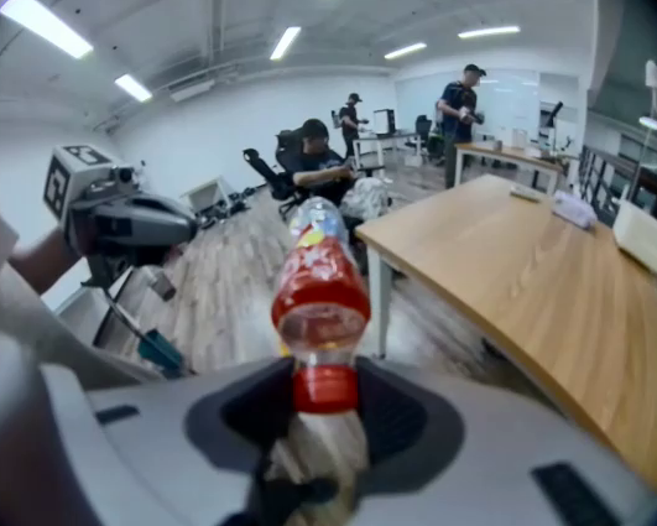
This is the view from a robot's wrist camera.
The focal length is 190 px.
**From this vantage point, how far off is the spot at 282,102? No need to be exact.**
364 centimeters

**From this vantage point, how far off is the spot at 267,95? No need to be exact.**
344 centimeters

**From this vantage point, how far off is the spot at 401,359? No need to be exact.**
86 centimeters

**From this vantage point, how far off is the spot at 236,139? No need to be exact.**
366 centimeters

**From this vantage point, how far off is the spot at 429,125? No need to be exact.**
349 centimeters

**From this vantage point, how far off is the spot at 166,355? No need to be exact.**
92 centimeters

